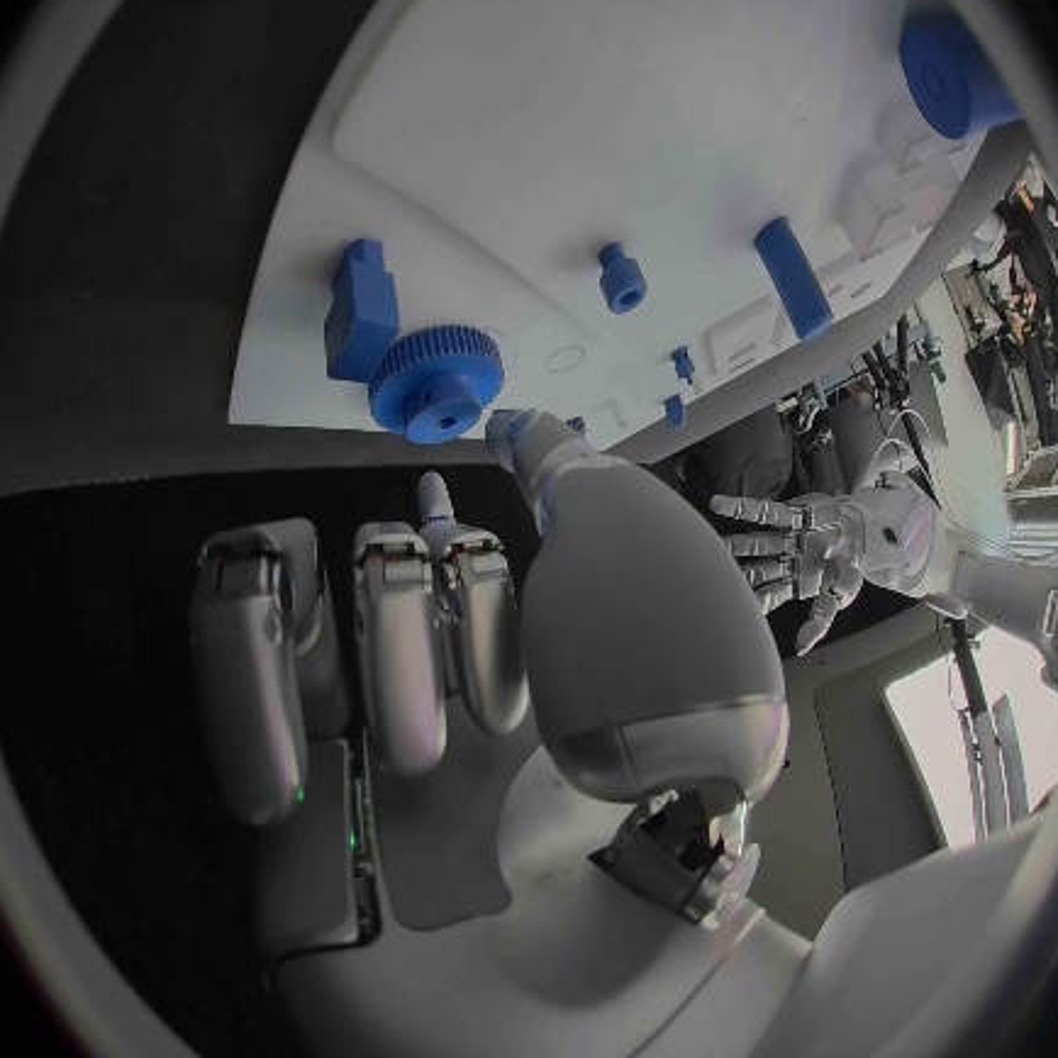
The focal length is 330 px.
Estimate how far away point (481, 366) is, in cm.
12.6
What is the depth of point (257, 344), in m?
0.080
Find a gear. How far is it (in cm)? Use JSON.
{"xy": [435, 383], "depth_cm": 12.1}
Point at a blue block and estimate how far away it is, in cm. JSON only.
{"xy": [362, 305], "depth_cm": 6.4}
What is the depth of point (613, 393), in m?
0.241
